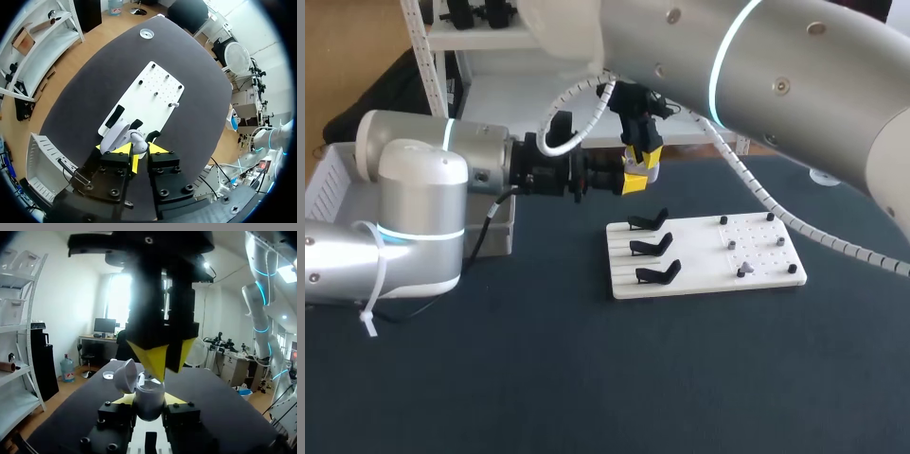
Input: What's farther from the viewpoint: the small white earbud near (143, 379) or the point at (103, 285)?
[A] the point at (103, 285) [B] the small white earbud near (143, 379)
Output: A
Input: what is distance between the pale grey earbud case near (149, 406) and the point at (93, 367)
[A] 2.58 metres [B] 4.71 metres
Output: A
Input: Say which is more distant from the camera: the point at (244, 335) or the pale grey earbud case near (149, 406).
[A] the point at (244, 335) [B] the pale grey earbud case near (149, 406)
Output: A
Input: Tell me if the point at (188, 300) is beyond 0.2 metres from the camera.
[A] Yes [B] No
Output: B
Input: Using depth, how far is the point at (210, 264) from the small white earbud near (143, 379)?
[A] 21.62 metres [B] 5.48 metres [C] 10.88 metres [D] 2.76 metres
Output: D
